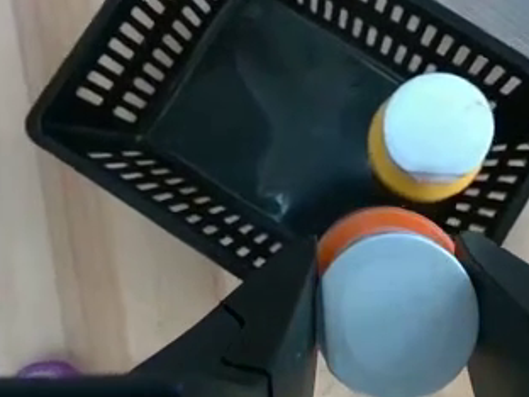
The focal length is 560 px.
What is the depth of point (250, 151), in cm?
23.5
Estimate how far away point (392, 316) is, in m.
0.087
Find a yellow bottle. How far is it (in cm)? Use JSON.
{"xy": [431, 138], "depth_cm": 13.3}
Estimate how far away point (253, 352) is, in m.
0.063
